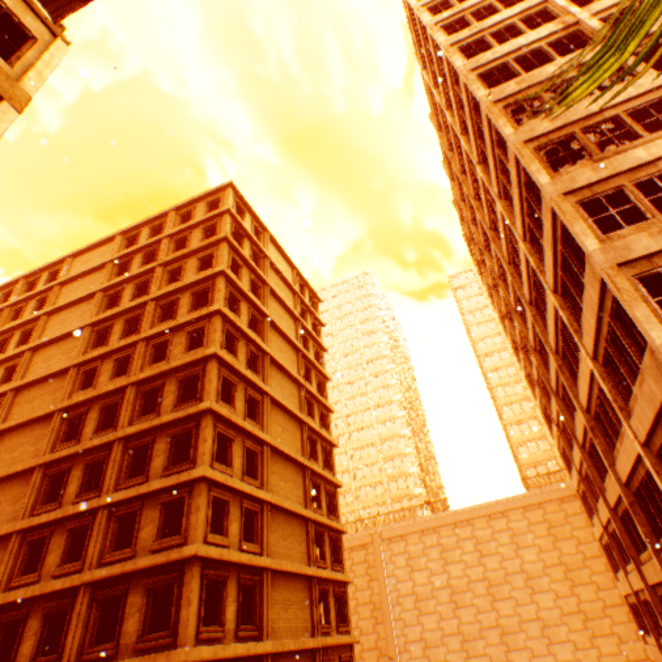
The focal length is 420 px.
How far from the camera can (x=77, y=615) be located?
57.4 feet

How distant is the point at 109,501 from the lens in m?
19.7

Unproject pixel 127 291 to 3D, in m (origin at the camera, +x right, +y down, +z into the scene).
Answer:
(-13.72, -2.86, 29.17)

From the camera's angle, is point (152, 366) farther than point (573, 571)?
No

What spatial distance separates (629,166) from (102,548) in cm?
2404

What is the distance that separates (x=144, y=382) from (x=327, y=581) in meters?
15.9

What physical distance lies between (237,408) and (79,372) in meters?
10.9

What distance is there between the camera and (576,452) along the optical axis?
916 inches

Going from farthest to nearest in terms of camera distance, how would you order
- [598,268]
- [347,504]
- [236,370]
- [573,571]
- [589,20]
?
[347,504]
[573,571]
[236,370]
[589,20]
[598,268]

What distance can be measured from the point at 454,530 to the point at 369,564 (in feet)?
35.7

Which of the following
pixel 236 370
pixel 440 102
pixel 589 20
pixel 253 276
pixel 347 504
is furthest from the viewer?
pixel 347 504

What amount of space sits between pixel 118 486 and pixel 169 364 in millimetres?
5994

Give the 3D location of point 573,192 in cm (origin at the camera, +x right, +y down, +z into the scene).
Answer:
(722, -413, 1175)

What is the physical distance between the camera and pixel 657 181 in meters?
10.9

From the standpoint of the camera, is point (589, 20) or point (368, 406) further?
point (368, 406)

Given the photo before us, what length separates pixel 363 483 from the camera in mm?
65984

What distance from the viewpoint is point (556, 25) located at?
53.1 feet

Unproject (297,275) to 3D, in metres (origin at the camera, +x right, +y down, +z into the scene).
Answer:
(-3.04, -5.37, 39.13)

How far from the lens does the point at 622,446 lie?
46.2 feet

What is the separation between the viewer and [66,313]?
3092 cm

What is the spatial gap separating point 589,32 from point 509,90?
4.25 meters

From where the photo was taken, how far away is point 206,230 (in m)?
29.6

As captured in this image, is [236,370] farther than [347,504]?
No
